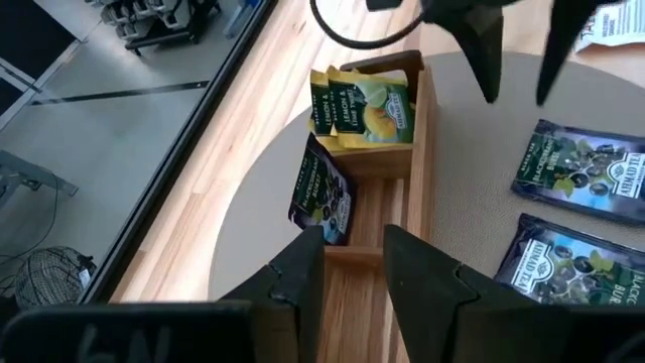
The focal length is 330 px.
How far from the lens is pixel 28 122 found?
3.309 meters

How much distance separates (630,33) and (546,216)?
171 mm

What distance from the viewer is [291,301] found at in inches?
2.36

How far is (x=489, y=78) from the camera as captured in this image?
0.716ft

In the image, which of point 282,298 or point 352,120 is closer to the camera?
point 282,298

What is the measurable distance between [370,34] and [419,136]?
0.227 meters

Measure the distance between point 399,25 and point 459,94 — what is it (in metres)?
0.143

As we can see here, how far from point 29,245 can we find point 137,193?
814 millimetres

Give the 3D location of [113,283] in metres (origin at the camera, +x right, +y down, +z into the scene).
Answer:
(-0.227, 0.106, 0.347)

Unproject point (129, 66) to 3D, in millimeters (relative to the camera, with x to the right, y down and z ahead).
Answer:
(-1834, -1111, 3033)

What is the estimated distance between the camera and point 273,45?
1.570ft

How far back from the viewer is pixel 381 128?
25.0 centimetres

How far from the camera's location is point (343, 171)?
0.848ft

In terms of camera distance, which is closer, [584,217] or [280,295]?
[280,295]

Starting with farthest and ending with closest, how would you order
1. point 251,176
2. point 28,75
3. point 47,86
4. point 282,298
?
point 47,86
point 28,75
point 251,176
point 282,298

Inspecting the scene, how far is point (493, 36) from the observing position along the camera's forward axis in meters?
0.213

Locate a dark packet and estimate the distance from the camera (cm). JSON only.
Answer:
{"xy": [323, 191], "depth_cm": 22.8}

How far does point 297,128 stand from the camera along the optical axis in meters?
0.360
